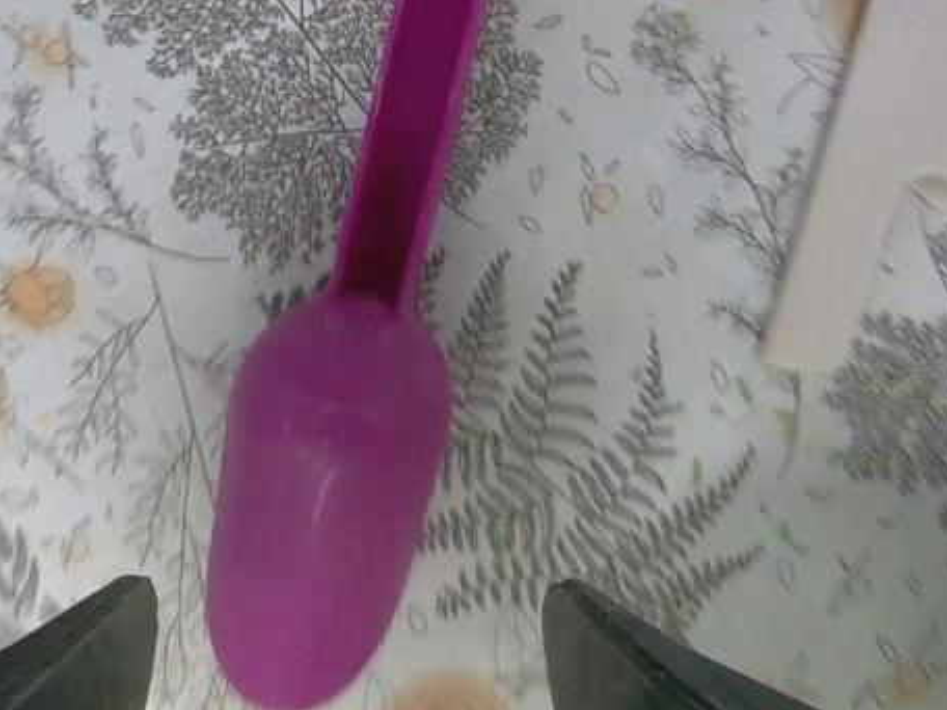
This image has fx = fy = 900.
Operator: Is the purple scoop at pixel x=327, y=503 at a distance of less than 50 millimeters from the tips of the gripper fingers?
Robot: no
